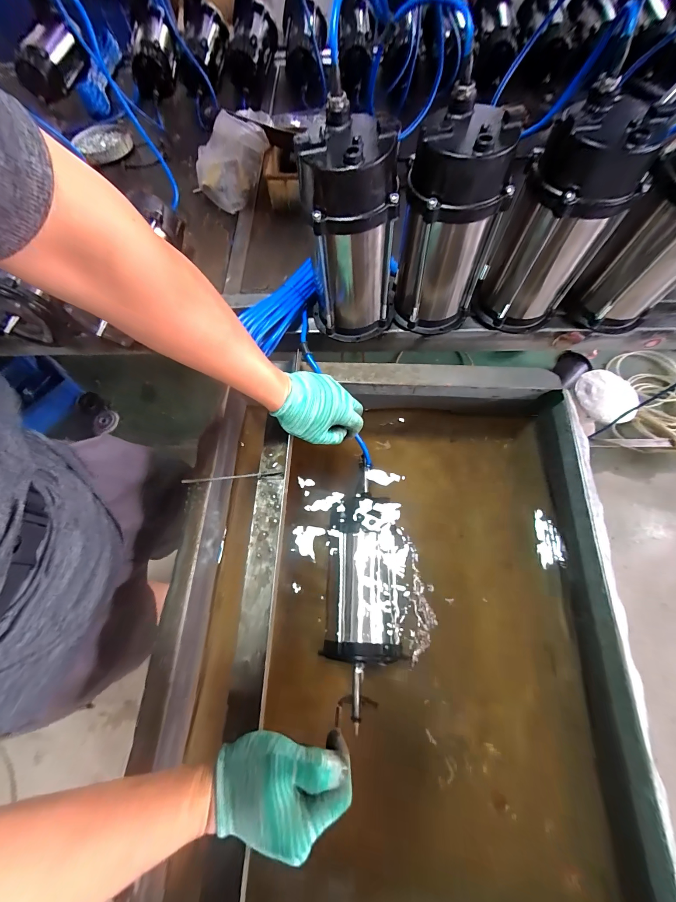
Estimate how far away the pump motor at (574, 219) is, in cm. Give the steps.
Edge pixels: (632, 96), (486, 327)
Physical size ≈ 39.2 cm
Apparent size = √((632 − 486)² + (327 − 96)²) = 273 px
Focal length ≈ 320 px
Distance from the camera = focal length × physical size / apparent size = 320 × 39.2 / 273 = 45.9 cm
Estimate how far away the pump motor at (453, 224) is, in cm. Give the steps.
Edge pixels: (472, 83), (417, 334)
Physical size ≈ 36.8 cm
Apparent size = √((472 − 417)² + (334 − 83)²) = 257 px
Distance from the camera = focal length × physical size / apparent size = 320 × 36.8 / 257 = 45.8 cm
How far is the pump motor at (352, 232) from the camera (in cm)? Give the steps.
Edge pixels: (345, 92), (345, 341)
Physical size ≈ 35.7 cm
Apparent size = 341 − 92 = 249 px
Distance from the camera = focal length × physical size / apparent size = 320 × 35.7 / 249 = 45.9 cm
